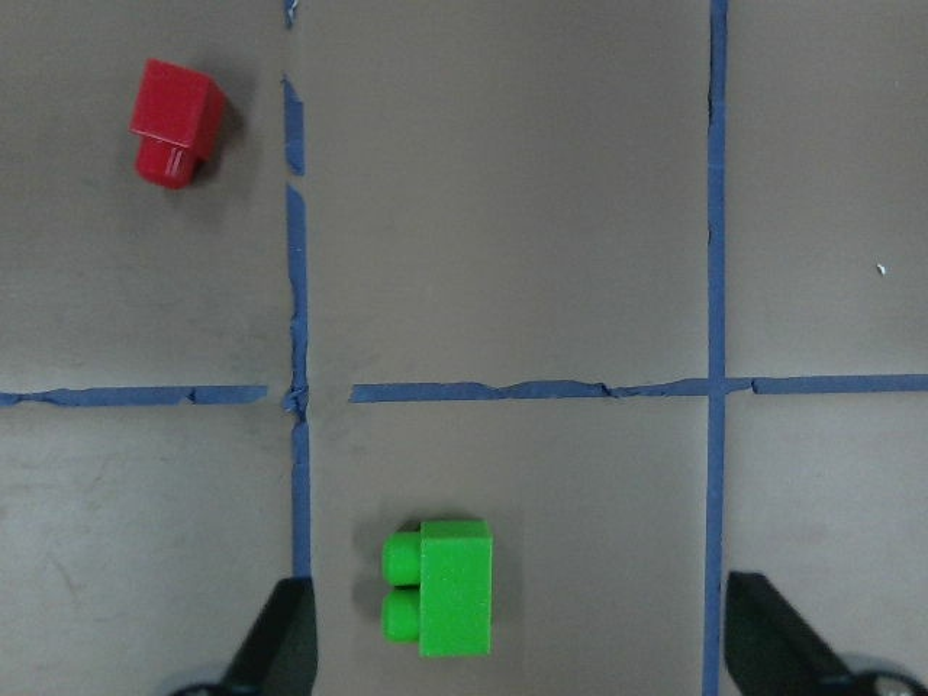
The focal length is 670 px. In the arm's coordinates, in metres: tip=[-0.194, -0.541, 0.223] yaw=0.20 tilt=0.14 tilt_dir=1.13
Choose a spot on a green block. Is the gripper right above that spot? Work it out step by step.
Green block: pixel (440, 564)
Going straight down, the gripper lands at: (456, 452)
Gap right in the image ~ -0.012 m
Gap up in the image ~ -0.054 m
Image right, in the arm's axes = (cos(yaw), sin(yaw)) = (cos(0.20), sin(0.20)) = (0.980, 0.199)
Image up, in the arm's axes = (-sin(yaw), cos(yaw)) = (-0.199, 0.980)
Move = gap right * image right + gap up * image up = -0.012 * (0.980, 0.199) + (-0.054) * (-0.199, 0.980) = (-0.001, -0.055) m
Target = tip + move = (-0.194, -0.541) + (-0.001, -0.055) = (-0.195, -0.596) m
Distance to move = sqrt((-0.001)**2 + (-0.055)**2) = 0.055 m
Lined up (within 0.02 m)? 0.055 >= 0.02, so no
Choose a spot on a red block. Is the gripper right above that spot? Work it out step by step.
Red block: pixel (179, 105)
Going straight down, the gripper lands at: (456, 452)
Gap right in the image ~ -0.135 m
Gap up in the image ~ 0.180 m
Image right, in the arm's axes = (cos(yaw), sin(yaw)) = (cos(0.20), sin(0.20)) = (0.980, 0.199)
Image up, in the arm's axes = (-sin(yaw), cos(yaw)) = (-0.199, 0.980)
Move = gap right * image right + gap up * image up = -0.135 * (0.980, 0.199) + 0.180 * (-0.199, 0.980) = (-0.168, 0.150) m
Target = tip + move = (-0.194, -0.541) + (-0.168, 0.150) = (-0.362, -0.391) m
Distance to move = sqrt((-0.168)**2 + 0.150**2) = 0.225 m
Lined up (within 0.02 m)? 0.225 >= 0.02, so no
